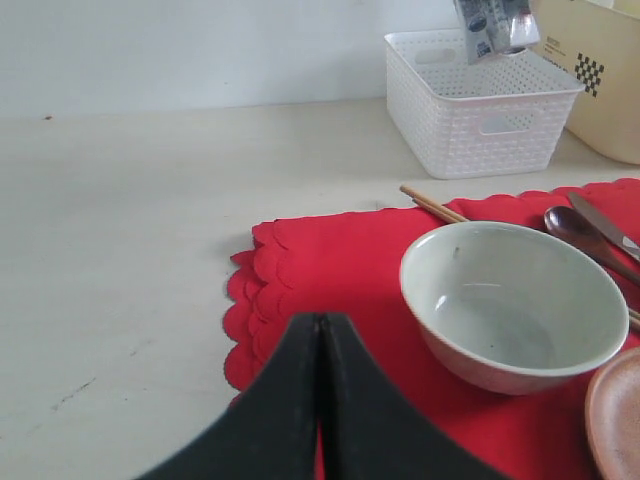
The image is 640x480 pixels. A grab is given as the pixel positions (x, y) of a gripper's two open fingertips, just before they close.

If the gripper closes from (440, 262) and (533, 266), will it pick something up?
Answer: No

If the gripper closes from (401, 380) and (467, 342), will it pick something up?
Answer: Yes

